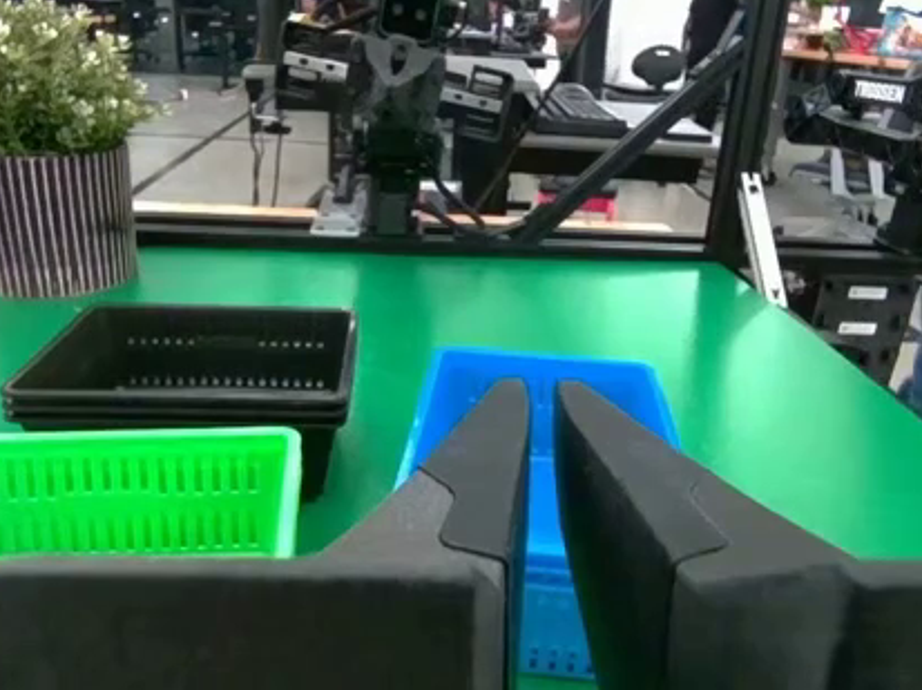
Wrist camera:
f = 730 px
Robot, how far forward along the gripper's pointing direction is the blue basket at x=463, y=374 from your fingertips?
[A] 25 centimeters [B] 14 centimeters [C] 46 centimeters [D] 7 centimeters
A
Tell me which way, left or right, the TCP should go for the blue basket at x=463, y=374.
[A] right [B] left
B
my fingertips and the black basket at x=146, y=365: how far apart?
[A] 377 centimeters [B] 175 centimeters [C] 81 centimeters [D] 38 centimeters
D
